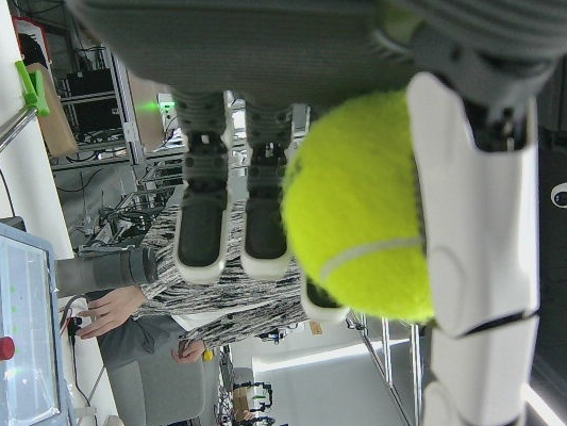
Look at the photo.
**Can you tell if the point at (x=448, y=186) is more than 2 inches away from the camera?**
Yes.

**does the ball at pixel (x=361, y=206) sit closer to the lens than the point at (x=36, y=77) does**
Yes.

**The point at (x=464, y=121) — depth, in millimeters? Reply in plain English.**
The point at (x=464, y=121) has a depth from the camera of 71 millimeters.

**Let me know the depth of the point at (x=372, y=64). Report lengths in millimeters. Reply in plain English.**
The range from the camera to the point at (x=372, y=64) is 90 millimeters.

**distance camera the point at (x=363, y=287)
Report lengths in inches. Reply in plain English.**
Relative to the camera, the point at (x=363, y=287) sits at a depth of 4.2 inches.

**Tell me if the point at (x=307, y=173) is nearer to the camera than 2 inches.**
No.

